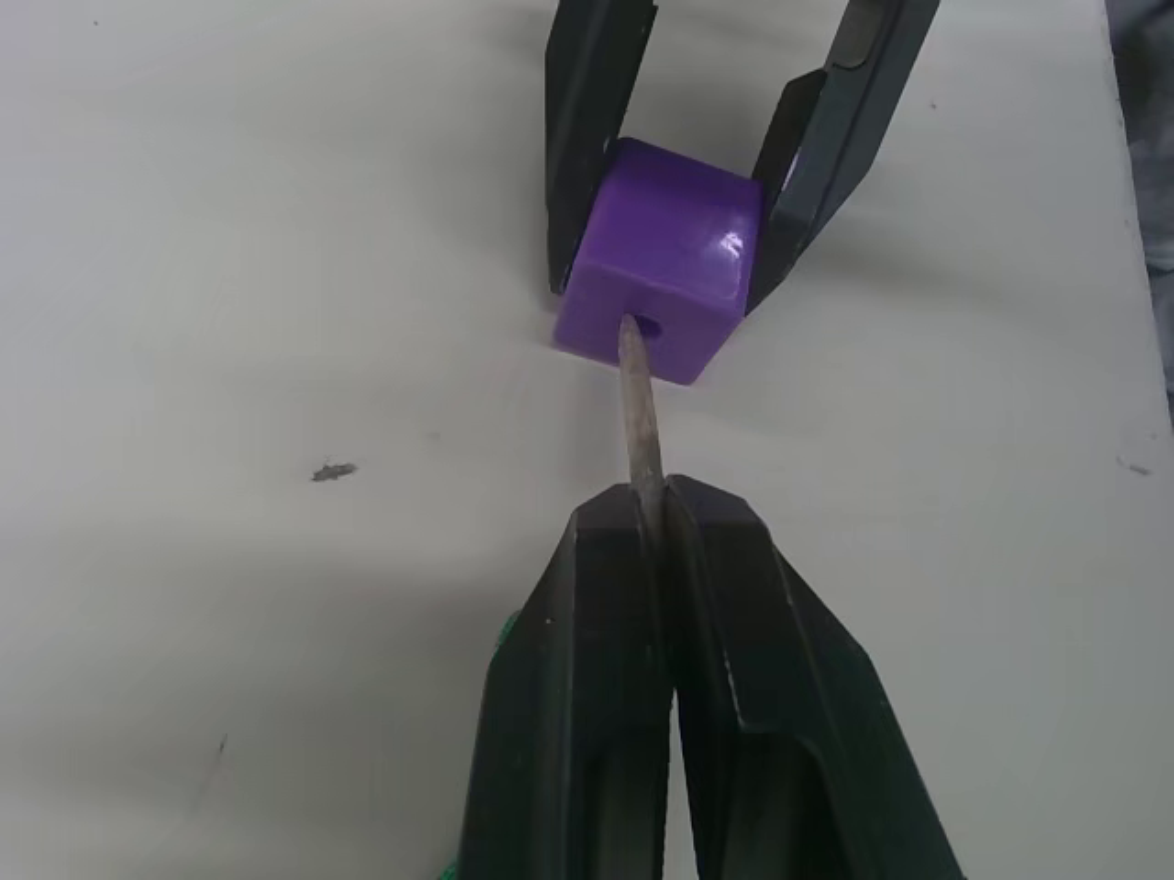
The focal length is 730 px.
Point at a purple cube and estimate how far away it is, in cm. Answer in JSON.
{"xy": [661, 253], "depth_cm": 12.3}
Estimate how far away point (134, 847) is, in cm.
10.6
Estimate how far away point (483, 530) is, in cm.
12.7
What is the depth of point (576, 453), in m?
0.135
